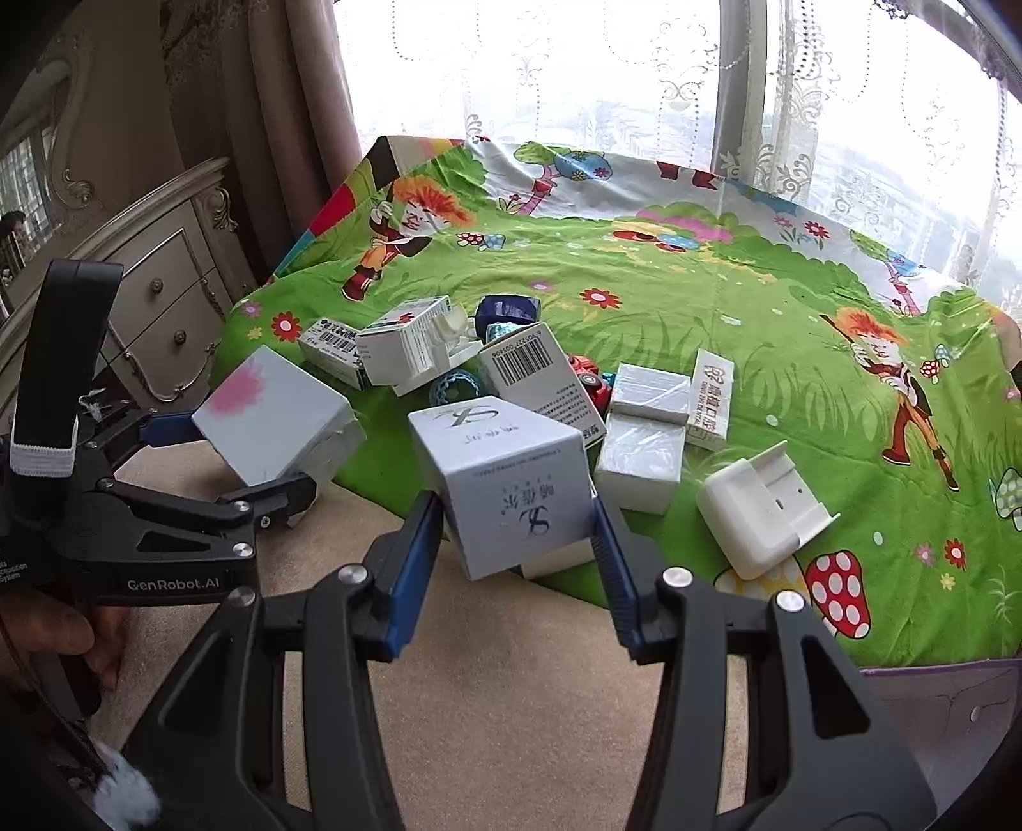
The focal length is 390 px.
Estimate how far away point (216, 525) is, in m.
0.102
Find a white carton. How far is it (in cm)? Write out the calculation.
Position in the image: (509, 472)
Edge pixels: (441, 496), (586, 461)
Size in pixels = sqrt((586 - 441)^2 + (496 - 461)^2) = 149 px
Physical size: about 4.0 cm
Depth = focal length * physical size / size in pixels = 390 * 4.0 / 149 = 10.5 cm
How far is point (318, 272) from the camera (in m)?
0.345
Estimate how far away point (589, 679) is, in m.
0.116
